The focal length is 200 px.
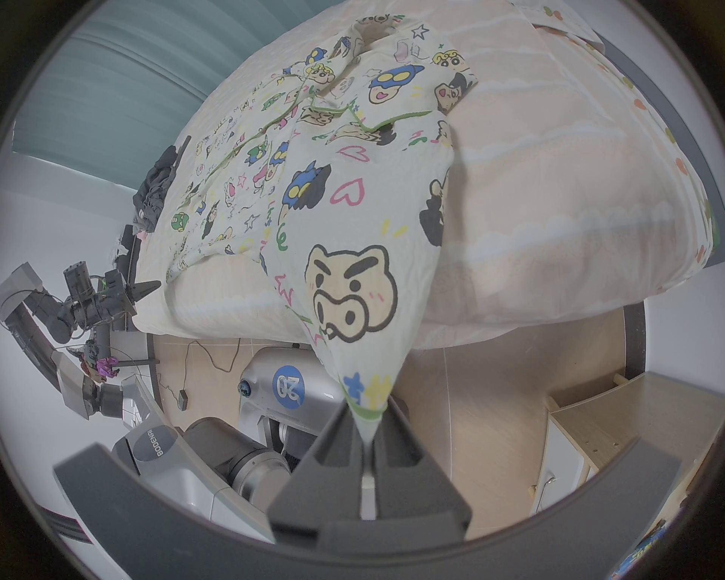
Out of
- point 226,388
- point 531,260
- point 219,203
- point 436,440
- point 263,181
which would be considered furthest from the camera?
point 226,388

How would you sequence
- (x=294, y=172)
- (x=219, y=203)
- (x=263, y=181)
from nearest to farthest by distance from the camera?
(x=294, y=172), (x=263, y=181), (x=219, y=203)

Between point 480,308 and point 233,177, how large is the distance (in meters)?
0.361

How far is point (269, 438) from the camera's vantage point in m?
0.433

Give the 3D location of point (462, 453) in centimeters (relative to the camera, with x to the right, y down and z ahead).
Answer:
(30.4, 48.4, 43.6)

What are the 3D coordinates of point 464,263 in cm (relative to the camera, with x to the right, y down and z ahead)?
(7.1, -1.8, 12.4)

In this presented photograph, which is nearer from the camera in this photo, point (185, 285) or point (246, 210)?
point (246, 210)

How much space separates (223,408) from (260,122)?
4.323 feet

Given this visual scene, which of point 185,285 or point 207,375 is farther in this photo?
point 207,375

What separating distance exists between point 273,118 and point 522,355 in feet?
2.419

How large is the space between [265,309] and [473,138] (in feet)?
0.846

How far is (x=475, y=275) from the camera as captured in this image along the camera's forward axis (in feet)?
0.402

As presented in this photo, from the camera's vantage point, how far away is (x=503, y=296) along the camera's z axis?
12.0cm

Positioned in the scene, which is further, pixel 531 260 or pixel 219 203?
pixel 219 203

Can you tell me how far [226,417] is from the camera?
872mm

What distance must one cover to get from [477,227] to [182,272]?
47.5 centimetres

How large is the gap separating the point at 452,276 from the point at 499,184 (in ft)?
0.249

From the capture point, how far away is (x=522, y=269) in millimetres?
109

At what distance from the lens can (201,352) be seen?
991 millimetres

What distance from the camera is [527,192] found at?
0.328 feet

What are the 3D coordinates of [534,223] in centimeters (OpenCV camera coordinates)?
(11.6, -4.5, 10.0)

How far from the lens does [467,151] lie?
12.0 centimetres

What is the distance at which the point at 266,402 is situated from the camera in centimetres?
41.2
